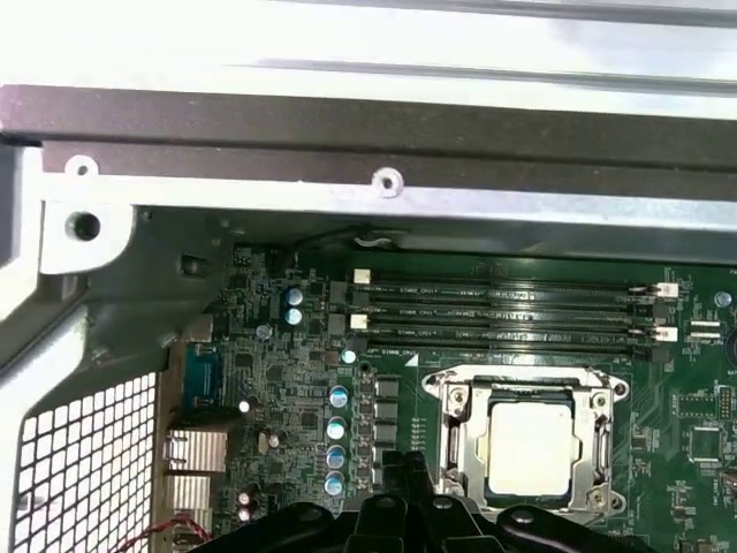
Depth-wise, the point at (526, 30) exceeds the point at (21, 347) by 6.6 inches.
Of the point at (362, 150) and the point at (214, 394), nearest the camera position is the point at (362, 150).
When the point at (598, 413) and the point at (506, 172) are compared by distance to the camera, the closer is the point at (506, 172).
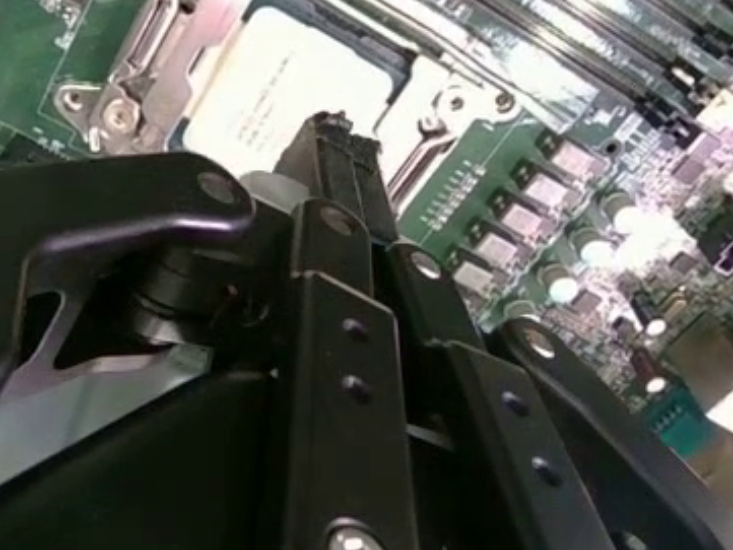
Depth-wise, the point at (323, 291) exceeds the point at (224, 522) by 1.1 inches.
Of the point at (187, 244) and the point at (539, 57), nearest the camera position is the point at (187, 244).
